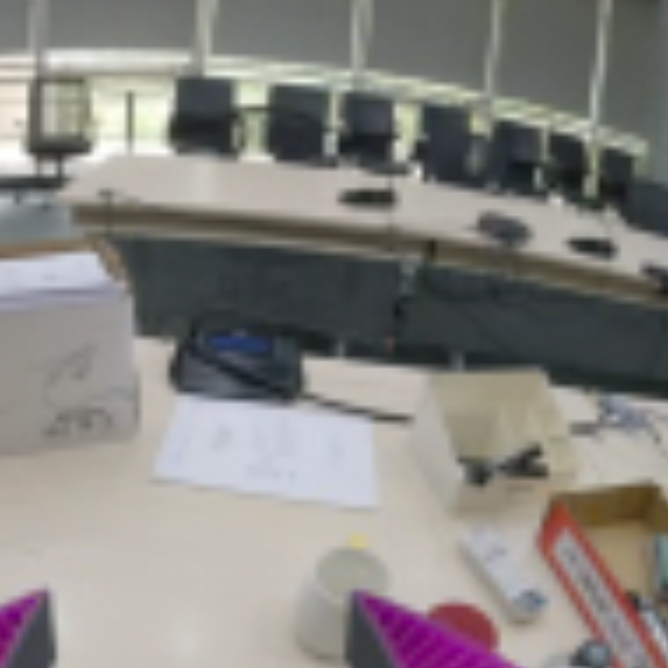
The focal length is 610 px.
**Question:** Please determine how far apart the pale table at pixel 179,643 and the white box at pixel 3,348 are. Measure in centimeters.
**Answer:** 39 centimeters.

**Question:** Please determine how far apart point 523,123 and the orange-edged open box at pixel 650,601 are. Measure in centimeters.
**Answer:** 579 centimeters.

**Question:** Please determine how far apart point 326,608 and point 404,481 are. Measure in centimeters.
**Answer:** 33 centimeters.

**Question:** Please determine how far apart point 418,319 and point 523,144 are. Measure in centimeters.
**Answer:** 363 centimeters.

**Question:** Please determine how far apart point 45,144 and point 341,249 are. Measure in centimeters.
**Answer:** 326 centimeters.

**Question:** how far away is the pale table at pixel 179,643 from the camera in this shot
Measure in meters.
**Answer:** 0.53 meters.

